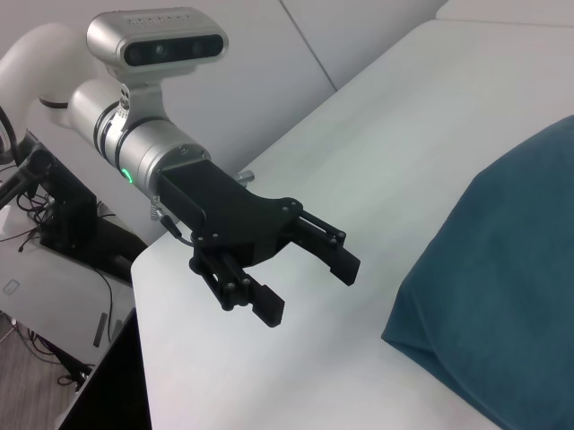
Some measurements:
Of pixel (65,76) and pixel (453,80), the camera is farther from pixel (453,80).
The distance between the camera and pixel (272,29) comes out to 82.0 cm.
The estimated depth of pixel (30,366) from the camera is 256.2 cm.
Seen from the camera, pixel (458,353) lies at a depth of 32.9 cm.
